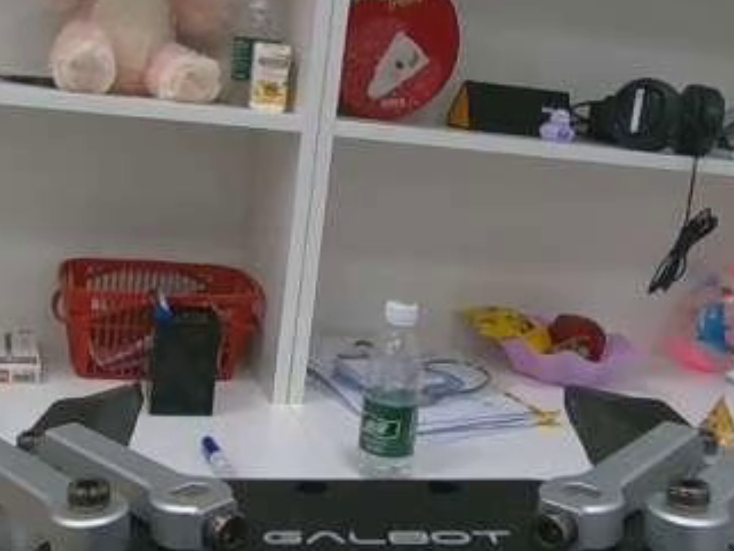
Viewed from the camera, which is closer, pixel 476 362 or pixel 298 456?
pixel 298 456

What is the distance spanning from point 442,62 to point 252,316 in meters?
0.43

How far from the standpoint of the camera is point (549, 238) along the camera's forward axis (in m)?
1.44

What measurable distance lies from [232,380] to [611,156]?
0.56 metres

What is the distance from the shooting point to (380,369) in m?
0.92

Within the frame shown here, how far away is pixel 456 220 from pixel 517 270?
0.14 m

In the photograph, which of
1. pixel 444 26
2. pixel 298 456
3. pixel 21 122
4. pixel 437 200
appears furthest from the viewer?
pixel 437 200

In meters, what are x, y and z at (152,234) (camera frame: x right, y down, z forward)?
(-0.298, -0.058, 1.224)

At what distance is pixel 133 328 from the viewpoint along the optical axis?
1.07 meters

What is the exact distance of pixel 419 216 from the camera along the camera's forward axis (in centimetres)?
135.6

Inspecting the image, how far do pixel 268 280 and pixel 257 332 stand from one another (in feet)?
0.25

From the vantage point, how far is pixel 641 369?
1457 mm

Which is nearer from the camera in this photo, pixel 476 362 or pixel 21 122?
pixel 21 122

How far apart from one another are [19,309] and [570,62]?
2.909 feet

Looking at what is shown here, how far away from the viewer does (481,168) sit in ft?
4.43

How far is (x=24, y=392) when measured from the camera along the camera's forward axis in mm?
1010

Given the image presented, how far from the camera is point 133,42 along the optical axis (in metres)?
1.03

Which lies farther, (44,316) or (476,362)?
(476,362)

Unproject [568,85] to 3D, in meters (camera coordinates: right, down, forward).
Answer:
(0.310, -0.295, 1.386)

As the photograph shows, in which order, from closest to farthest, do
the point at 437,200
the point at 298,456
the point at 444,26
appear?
the point at 298,456 → the point at 444,26 → the point at 437,200

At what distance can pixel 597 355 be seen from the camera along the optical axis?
1386mm

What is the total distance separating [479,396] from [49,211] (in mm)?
614

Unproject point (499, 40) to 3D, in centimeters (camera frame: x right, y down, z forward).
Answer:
(19.7, -35.3, 132.8)
